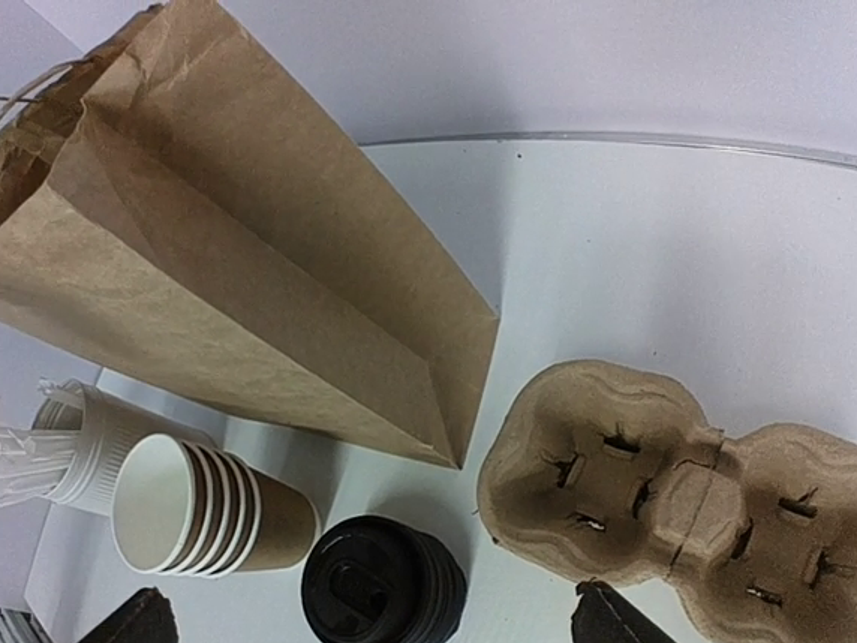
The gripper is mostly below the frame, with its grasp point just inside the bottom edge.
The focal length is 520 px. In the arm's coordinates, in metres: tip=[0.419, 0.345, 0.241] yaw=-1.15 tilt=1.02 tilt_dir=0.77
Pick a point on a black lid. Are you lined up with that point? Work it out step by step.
Black lid: pixel (384, 588)
Where the gripper would land if lowered vertically: (564, 596)
Gap right in the picture ≈ -0.086 m
Gap up in the picture ≈ 0.012 m
Picture right, in the arm's axes = (cos(yaw), sin(yaw)) = (cos(-1.15), sin(-1.15)) = (0.408, -0.913)
Picture up, in the arm's axes = (-sin(yaw), cos(yaw)) = (0.913, 0.408)
Move = gap right * picture right + gap up * picture up = -0.086 * (0.408, -0.913) + 0.012 * (0.913, 0.408) = (-0.024, 0.083) m
New position = tip + move = (0.419, 0.345) + (-0.024, 0.083) = (0.395, 0.428) m
Length of the move = sqrt((-0.024)^2 + 0.083^2) = 0.086 m
Lined up (within 0.02 m)? 0.086 >= 0.02, so no
